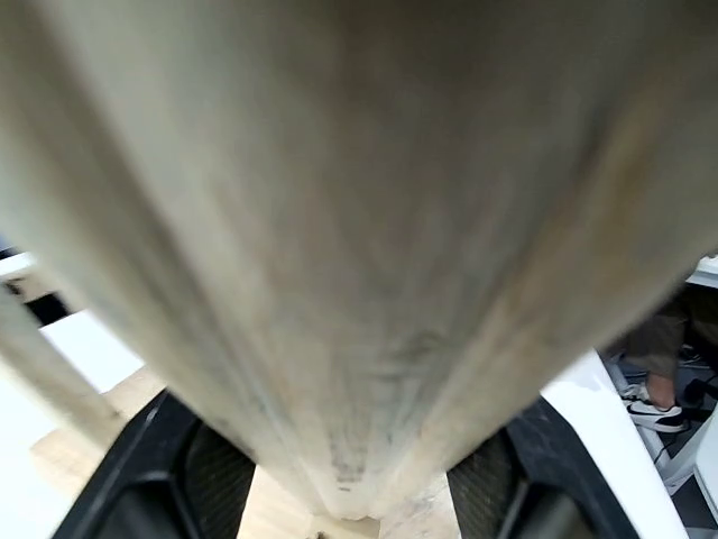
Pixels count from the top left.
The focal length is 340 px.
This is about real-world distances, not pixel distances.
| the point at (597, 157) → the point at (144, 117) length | 1.8 in. |
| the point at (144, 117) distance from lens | 1.4 in. |
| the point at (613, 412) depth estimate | 13.0 in. |
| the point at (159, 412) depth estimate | 2.4 in. |
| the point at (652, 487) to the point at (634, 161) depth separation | 8.8 in. |
